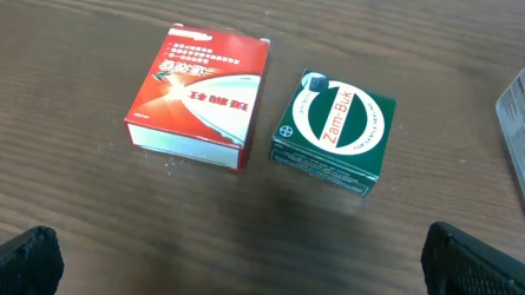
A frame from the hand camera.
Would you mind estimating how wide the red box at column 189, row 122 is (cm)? 6.9 centimetres.
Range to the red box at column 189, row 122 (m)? 0.221 metres.
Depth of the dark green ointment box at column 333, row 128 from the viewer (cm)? 22.7 centimetres.
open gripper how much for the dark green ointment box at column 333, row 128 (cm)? 6.1 centimetres.
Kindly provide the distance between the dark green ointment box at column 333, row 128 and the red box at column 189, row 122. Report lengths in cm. 8.5 centimetres.
